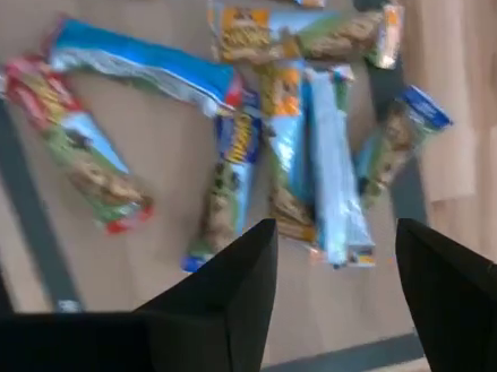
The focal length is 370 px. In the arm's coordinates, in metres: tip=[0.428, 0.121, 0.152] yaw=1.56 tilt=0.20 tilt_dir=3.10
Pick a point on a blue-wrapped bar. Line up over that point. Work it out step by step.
Blue-wrapped bar: pixel (332, 186)
Spot straight below the gripper: (315, 167)
Error right in the image ≈ 0.010 m
Error up in the image ≈ -0.011 m
Image right, in the arm's axes = (cos(yaw), sin(yaw)) = (cos(1.56), sin(1.56)) = (0.011, 1.000)
Image up, in the arm's axes = (-sin(yaw), cos(yaw)) = (-1.000, 0.011)
Move = error right · image right + error up · image up = 0.010 · (0.011, 1.000) + (-0.011) · (-1.000, 0.011) = (0.011, 0.010) m
Target = tip + move = (0.428, 0.121) + (0.011, 0.010) = (0.439, 0.131) m
Distance to move = √(0.011² + 0.010²) = 0.015 m
Lined up before the move (within 0.02 m)? 0.015 < 0.02, so yes
